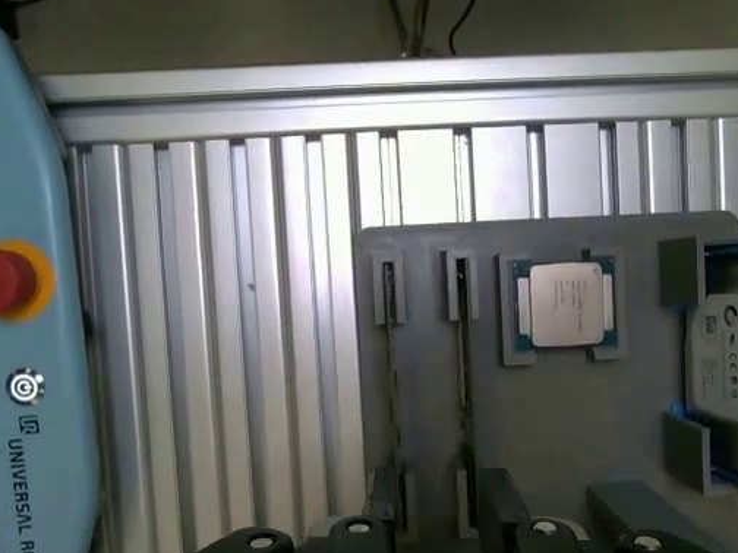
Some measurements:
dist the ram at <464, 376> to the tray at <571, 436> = 0.069 m
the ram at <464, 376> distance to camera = 0.293 m
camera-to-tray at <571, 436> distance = 0.300 m
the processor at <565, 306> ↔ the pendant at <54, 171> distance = 0.254 m
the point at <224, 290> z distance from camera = 0.314 m
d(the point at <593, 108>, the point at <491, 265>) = 0.104 m
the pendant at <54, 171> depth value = 0.275 m
